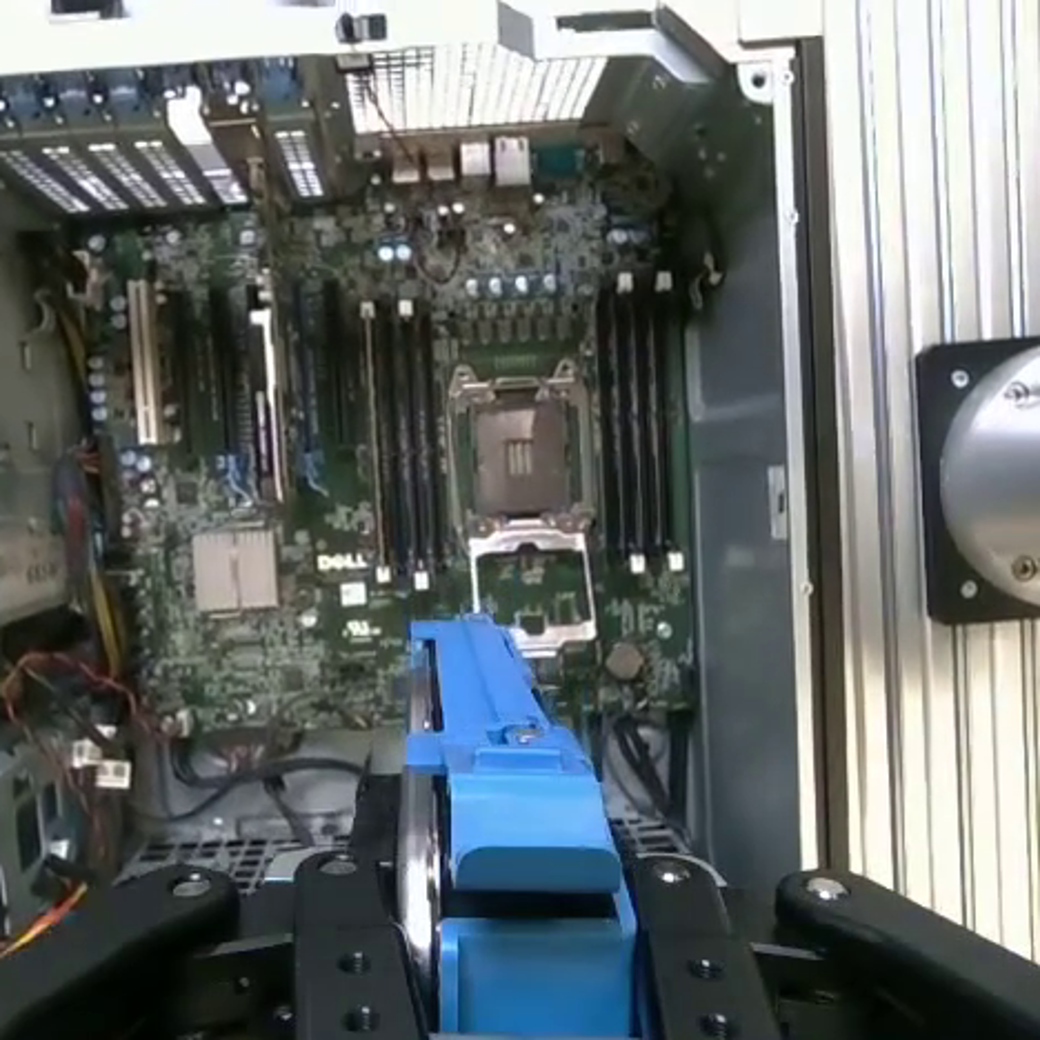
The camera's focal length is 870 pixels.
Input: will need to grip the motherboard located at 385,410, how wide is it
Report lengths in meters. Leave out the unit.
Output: 0.314
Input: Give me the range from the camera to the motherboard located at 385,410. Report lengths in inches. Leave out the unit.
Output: 18.5
